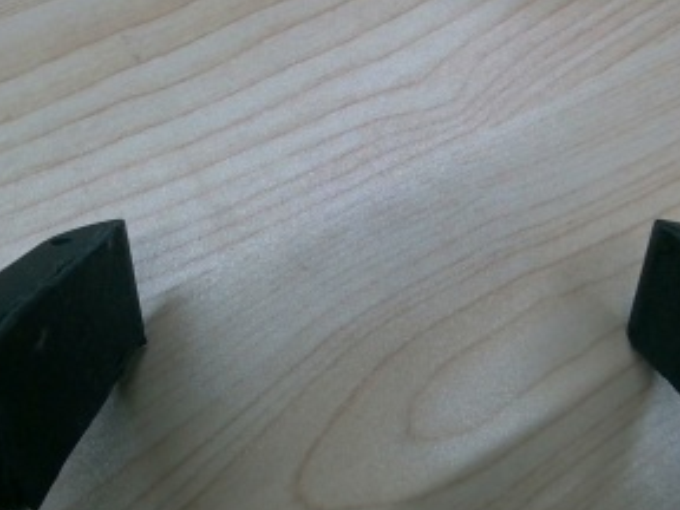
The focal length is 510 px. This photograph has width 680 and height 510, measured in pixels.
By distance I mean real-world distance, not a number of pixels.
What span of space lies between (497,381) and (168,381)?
0.06m

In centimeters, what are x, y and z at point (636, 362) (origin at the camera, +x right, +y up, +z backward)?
(5.6, -2.0, -9.4)

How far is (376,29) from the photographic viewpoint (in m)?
0.12

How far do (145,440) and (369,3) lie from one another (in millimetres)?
111

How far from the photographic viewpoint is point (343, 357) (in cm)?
9.5

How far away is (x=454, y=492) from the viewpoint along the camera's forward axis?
87 millimetres

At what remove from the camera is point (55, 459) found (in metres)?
0.07

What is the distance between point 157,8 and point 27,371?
3.98 inches

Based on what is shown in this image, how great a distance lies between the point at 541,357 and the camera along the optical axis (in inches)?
3.74

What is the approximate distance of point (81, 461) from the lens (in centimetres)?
8.9

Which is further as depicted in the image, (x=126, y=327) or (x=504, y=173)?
(x=504, y=173)

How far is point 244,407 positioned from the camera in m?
0.09

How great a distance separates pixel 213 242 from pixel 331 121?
38 mm

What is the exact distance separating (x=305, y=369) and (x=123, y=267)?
0.04m

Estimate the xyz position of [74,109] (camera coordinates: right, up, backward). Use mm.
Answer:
(-60, 33, -117)

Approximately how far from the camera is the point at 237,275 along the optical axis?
4.00 inches

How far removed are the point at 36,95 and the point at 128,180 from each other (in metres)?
0.03

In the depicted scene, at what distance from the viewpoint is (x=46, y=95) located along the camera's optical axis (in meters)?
0.12

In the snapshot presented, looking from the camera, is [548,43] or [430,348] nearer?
[430,348]

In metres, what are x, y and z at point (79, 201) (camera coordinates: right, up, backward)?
(-0.055, 0.011, -0.108)
